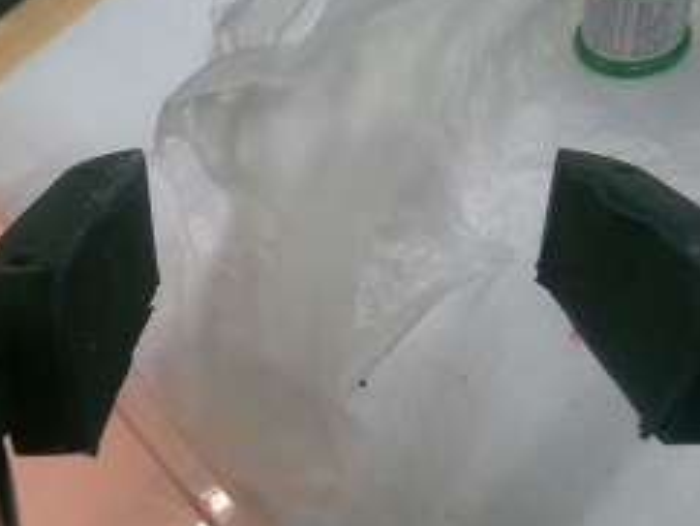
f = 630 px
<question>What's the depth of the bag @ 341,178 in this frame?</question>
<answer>Looks like 23.5 centimeters.</answer>
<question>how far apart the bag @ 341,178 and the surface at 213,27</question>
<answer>That's roughly 12.2 centimeters.</answer>
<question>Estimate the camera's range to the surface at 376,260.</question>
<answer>Roughly 21.4 centimeters.</answer>
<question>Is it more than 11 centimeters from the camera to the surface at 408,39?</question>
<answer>Yes.</answer>
